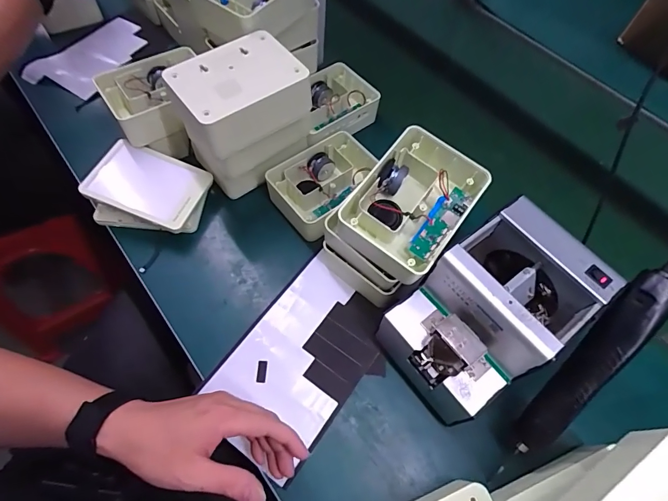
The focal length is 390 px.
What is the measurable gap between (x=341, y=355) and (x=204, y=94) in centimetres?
32.8

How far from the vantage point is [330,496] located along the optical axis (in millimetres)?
389

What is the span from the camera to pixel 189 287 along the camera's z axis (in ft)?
1.60

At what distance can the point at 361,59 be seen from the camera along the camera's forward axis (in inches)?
32.99

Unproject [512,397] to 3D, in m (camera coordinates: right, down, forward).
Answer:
(0.187, 0.154, 0.410)

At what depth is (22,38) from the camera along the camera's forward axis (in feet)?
1.94

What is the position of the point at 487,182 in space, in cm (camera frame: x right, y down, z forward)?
(16.0, -7.1, 40.7)

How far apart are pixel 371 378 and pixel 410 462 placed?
0.09 meters

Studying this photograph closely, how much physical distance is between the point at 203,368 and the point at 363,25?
2.306 feet

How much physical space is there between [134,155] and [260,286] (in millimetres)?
251

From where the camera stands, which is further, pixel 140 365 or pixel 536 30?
pixel 536 30

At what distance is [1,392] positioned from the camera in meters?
0.33

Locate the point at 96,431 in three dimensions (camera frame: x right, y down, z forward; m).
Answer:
(-0.193, 0.147, 0.316)

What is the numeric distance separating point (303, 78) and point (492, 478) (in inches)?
18.38

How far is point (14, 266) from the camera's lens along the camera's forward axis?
1.11m

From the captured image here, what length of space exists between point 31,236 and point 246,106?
711 mm

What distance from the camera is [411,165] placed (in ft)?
1.42

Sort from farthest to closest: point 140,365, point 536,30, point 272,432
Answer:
point 536,30
point 140,365
point 272,432

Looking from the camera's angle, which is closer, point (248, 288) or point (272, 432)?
point (272, 432)

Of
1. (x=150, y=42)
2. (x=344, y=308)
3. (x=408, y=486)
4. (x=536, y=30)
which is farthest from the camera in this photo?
(x=536, y=30)

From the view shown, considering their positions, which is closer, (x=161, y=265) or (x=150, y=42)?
(x=161, y=265)

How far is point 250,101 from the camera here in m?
0.41

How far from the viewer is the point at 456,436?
16.35 inches
